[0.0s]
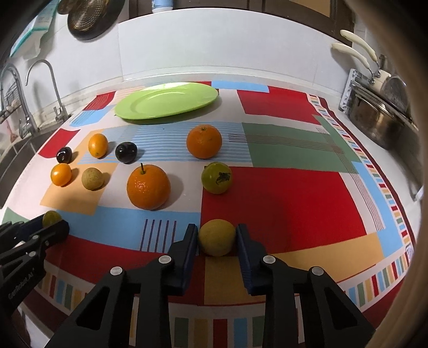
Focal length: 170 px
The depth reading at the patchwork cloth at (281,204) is 15.4 centimeters.
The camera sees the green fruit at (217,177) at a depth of 14.4 centimeters.
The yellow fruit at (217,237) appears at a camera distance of 10.6 centimeters.
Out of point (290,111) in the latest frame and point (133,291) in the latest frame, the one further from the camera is point (290,111) in the latest frame.
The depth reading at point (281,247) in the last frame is 12.4 centimeters.
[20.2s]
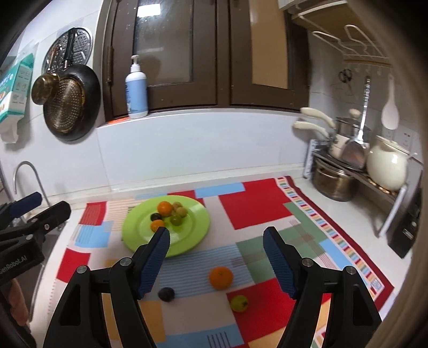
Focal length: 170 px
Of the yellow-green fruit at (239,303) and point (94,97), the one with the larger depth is point (94,97).
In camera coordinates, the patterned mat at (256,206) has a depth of 46.1 centimeters.
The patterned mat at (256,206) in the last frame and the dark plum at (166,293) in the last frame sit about 33.5 centimeters from each other.
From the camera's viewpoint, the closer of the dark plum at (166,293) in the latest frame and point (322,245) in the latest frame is the dark plum at (166,293) in the latest frame.
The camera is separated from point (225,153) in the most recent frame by 50.6 centimeters.
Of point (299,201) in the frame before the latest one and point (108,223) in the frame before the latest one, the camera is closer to point (108,223) in the frame before the latest one.
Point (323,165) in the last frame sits 47.7 centimeters from the camera.
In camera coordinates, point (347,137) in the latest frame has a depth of 39.9 centimeters.
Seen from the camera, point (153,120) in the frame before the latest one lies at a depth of 26.0 centimeters.
